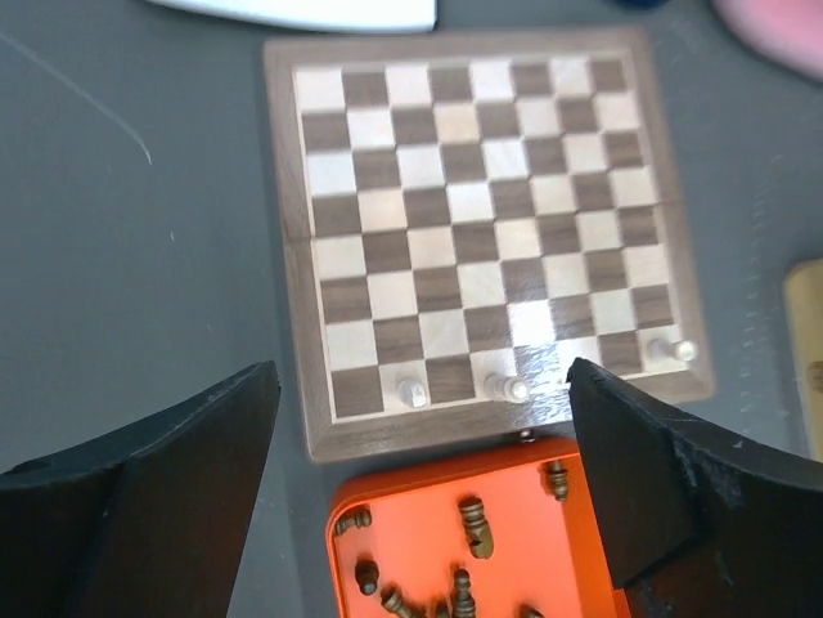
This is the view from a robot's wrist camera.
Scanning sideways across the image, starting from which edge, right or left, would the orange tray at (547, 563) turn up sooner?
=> right
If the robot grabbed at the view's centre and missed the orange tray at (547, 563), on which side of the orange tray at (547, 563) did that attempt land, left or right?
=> left
